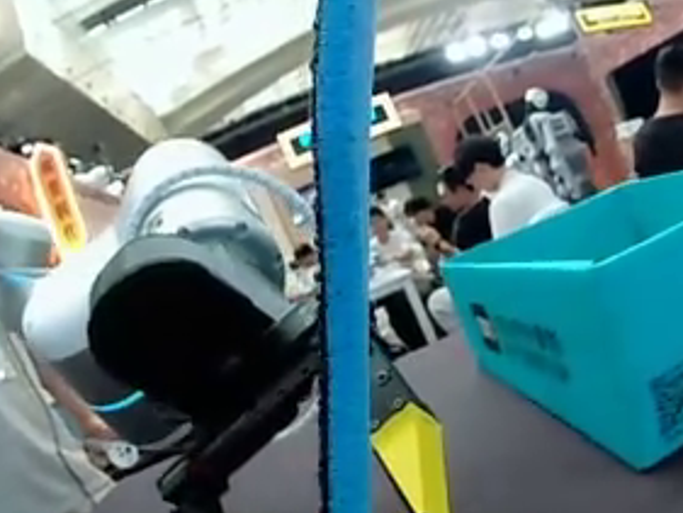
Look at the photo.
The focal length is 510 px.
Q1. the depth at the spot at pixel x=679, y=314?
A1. Depth: 26.3 centimetres.

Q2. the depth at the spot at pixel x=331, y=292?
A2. Depth: 6.5 centimetres.

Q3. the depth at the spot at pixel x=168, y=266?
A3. Depth: 19.7 centimetres.

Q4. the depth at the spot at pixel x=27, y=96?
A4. Depth: 506.1 centimetres.

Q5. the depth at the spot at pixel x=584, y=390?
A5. Depth: 32.2 centimetres.

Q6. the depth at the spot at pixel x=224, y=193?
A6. Depth: 32.7 centimetres.

